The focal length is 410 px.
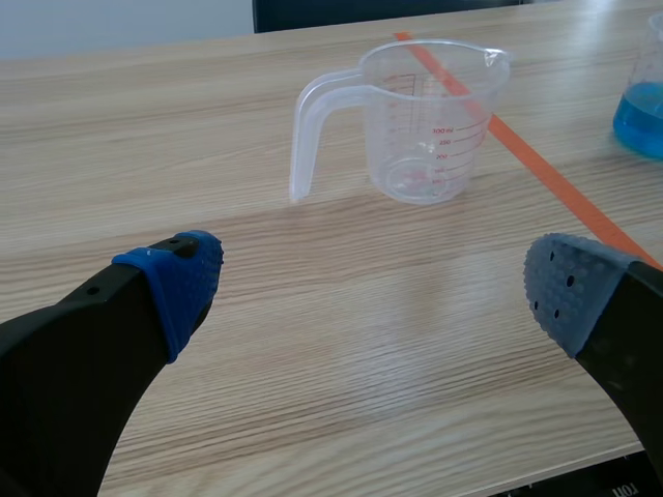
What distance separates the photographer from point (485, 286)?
9.45 inches

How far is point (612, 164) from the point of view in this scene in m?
0.32

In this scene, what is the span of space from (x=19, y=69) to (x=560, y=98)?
2.040 ft

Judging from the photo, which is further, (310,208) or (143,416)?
(310,208)

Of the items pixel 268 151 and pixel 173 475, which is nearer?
pixel 173 475

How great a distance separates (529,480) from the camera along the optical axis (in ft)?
0.55

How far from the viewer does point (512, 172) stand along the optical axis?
318mm

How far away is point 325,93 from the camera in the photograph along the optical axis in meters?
0.24

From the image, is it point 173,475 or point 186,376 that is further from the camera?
point 186,376

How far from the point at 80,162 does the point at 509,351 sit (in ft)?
1.19

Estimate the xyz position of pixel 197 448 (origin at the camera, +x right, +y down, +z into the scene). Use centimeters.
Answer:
(-6.2, 8.7, 18.1)

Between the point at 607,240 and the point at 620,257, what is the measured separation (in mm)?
215

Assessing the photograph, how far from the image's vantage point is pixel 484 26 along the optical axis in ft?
1.85

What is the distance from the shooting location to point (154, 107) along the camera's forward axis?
417 mm

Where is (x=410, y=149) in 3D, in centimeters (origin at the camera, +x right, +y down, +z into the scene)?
(4.7, -6.6, 25.1)

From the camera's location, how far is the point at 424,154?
0.25 m

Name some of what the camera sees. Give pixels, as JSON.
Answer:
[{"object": "blue liquid beaker", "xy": [644, 104]}, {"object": "empty beaker", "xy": [425, 118]}]

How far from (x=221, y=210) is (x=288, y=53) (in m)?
0.31
